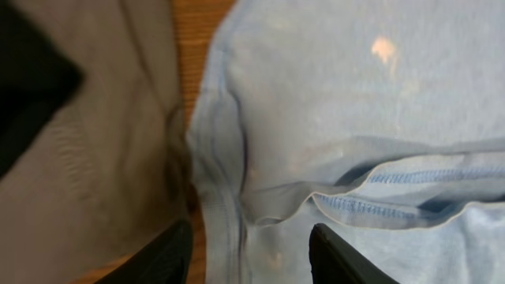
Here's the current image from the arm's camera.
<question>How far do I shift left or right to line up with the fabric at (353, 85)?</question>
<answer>6.3 cm right.</answer>
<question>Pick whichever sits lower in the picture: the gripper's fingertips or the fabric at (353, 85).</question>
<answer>The gripper's fingertips.</answer>
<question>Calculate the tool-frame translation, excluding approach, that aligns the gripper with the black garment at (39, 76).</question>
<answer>7.6 cm left, 5.4 cm up.</answer>
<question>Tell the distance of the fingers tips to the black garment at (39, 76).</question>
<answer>9.6 cm.</answer>
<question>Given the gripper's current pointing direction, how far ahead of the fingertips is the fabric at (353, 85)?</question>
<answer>8.9 cm.</answer>
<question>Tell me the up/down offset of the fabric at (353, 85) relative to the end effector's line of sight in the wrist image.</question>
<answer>3.4 cm up.</answer>
